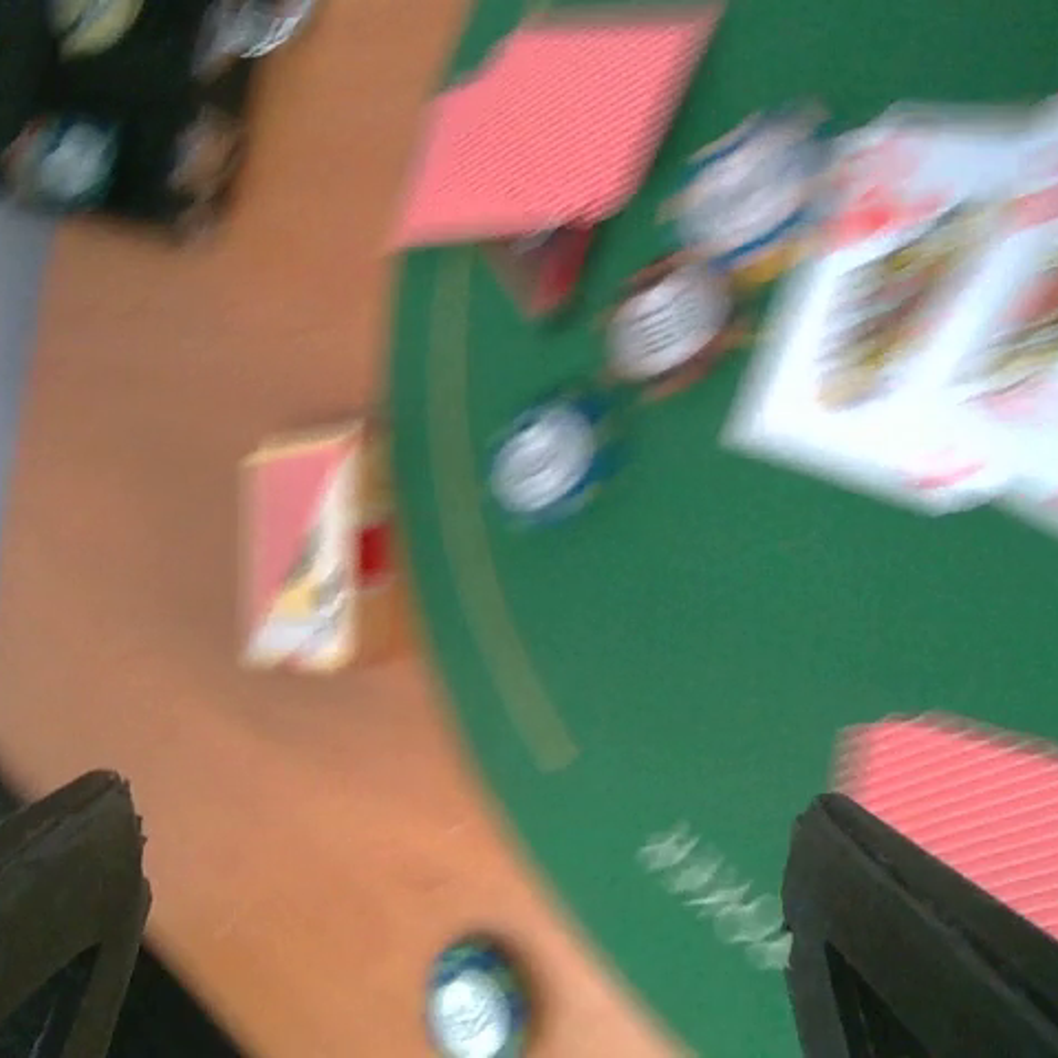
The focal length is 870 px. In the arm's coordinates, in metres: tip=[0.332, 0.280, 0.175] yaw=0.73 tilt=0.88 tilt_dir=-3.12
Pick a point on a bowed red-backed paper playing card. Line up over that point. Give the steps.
Bowed red-backed paper playing card: pixel (1056, 827)
Going straight down, the gripper lands at: (920, 703)
Error right in the image ≈ 0.028 m
Error up in the image ≈ -0.025 m
Image right, in the arm's axes = (cos(yaw), sin(yaw)) = (cos(0.73), sin(0.73)) = (0.745, 0.667)
Image up, in the arm's axes = (-sin(yaw), cos(yaw)) = (-0.667, 0.745)
Move = error right * image right + error up * image up = 0.028 * (0.745, 0.667) + (-0.025) * (-0.667, 0.745) = (0.038, 0.000) m
Goal = tip + move = (0.332, 0.280) + (0.038, 0.000) = (0.370, 0.280) m
Distance to move = sqrt(0.038^2 + 0.000^2) = 0.038 m
Lined up before moving (within 0.02 m)? 0.038 >= 0.02, so no
